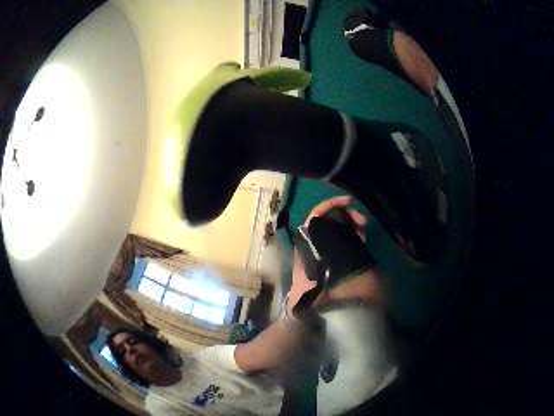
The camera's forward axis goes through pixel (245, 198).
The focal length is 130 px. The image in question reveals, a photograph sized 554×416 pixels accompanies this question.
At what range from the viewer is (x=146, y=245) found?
218.4 cm

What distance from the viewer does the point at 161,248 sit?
2134 mm
